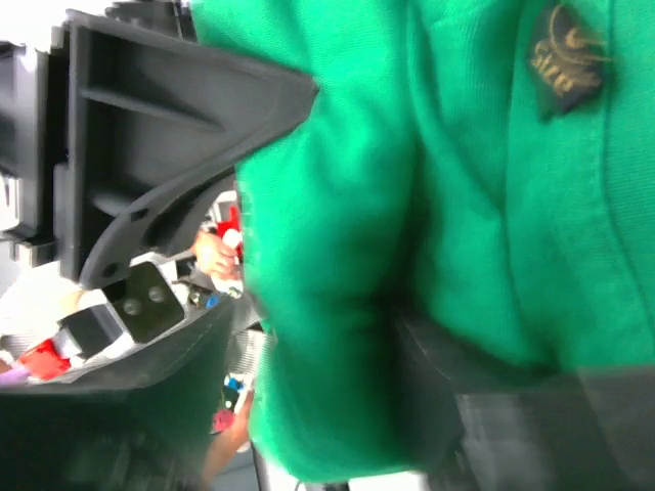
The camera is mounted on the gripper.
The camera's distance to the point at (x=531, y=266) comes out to 0.093 m.
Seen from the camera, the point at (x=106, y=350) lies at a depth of 0.190 m.
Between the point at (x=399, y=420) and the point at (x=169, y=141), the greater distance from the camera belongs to the point at (x=169, y=141).
